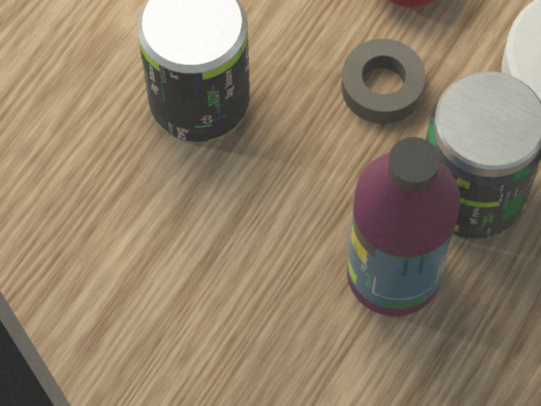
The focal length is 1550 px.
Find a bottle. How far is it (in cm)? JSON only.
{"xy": [401, 228], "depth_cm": 94.7}
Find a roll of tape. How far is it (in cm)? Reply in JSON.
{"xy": [390, 60], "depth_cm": 113.5}
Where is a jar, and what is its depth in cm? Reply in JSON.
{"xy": [489, 148], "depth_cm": 99.5}
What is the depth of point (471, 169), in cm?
99.7
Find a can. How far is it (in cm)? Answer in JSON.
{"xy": [195, 66], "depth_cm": 102.4}
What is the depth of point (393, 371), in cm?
105.0
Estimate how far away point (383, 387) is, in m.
1.045
